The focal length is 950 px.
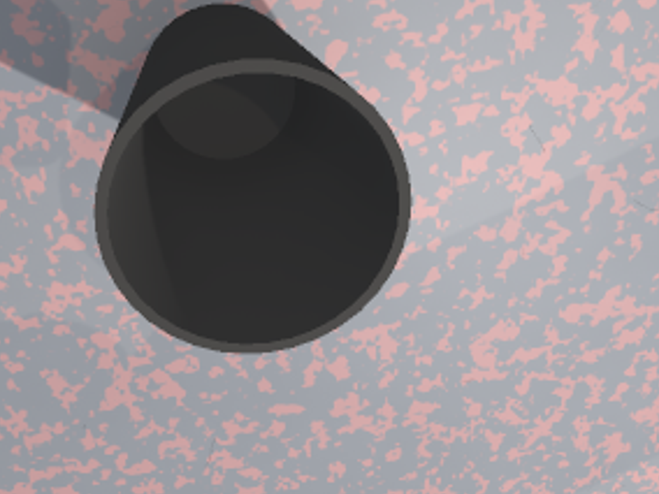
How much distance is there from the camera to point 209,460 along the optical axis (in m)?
0.392

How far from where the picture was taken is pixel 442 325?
1.254ft

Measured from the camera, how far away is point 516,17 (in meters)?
0.333

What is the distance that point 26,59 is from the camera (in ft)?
1.020

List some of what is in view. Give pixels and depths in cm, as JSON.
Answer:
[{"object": "cup", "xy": [249, 189], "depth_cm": 31.4}]

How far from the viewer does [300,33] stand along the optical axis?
32.3 cm

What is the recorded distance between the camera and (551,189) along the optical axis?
364mm

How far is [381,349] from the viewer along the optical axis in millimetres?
382

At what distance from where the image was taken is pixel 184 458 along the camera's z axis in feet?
1.278
